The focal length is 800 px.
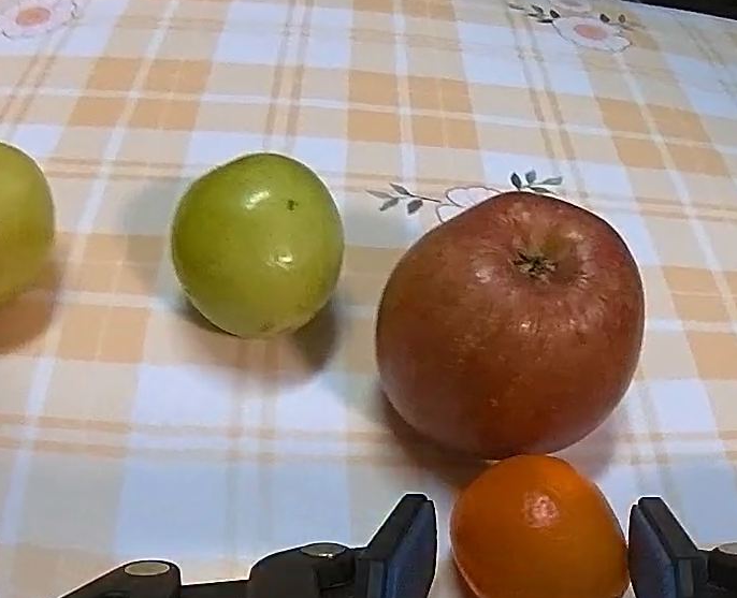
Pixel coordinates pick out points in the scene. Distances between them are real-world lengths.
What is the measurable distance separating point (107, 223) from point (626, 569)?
18.4 centimetres

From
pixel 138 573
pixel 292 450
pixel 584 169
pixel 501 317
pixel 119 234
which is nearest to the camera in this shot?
pixel 138 573

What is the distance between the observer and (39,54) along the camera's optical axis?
30.9 centimetres

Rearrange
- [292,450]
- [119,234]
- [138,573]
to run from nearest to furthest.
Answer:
[138,573]
[292,450]
[119,234]

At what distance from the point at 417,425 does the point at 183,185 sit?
12.2 cm

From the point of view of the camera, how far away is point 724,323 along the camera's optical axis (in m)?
0.243

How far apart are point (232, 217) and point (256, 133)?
9.6 cm

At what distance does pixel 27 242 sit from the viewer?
20.2cm

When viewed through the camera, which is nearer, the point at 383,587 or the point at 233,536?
the point at 383,587

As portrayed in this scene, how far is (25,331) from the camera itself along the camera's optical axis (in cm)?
21.4

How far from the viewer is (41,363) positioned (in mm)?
208

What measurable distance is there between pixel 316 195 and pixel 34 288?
9.1 cm

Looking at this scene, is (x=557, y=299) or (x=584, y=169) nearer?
(x=557, y=299)

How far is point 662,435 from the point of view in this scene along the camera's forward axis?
0.211 metres

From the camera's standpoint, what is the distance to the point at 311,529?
0.184 m

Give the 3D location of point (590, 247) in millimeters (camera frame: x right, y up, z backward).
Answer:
(50, 12, -177)

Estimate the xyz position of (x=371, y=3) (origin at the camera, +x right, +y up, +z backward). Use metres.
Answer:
(-0.003, 0.140, -0.365)

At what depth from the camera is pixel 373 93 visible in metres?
0.309

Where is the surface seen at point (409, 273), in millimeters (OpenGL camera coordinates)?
(9, 6, -183)

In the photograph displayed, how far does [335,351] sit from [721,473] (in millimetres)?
112

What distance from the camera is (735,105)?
1.127 feet

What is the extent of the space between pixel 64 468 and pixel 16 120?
0.495 feet

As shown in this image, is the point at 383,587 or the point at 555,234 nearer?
the point at 383,587
